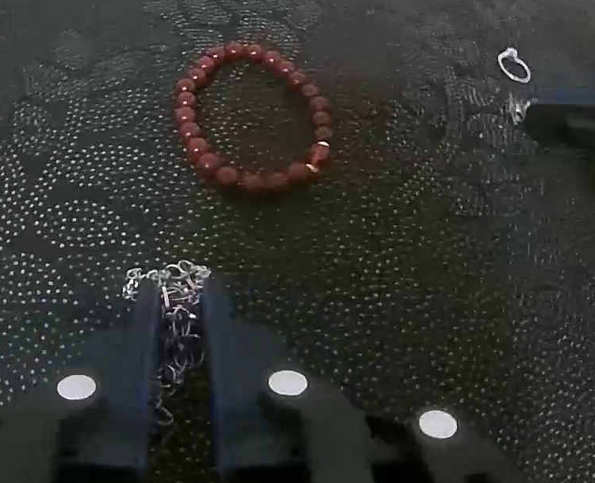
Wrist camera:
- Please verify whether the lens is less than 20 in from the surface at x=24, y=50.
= Yep.
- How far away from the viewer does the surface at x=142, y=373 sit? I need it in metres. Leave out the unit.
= 0.086
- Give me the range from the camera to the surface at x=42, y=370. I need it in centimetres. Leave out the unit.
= 11.3
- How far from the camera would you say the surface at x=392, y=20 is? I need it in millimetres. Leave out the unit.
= 225
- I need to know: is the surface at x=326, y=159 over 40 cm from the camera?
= Nope.
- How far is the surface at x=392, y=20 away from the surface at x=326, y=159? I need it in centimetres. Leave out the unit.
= 10.9
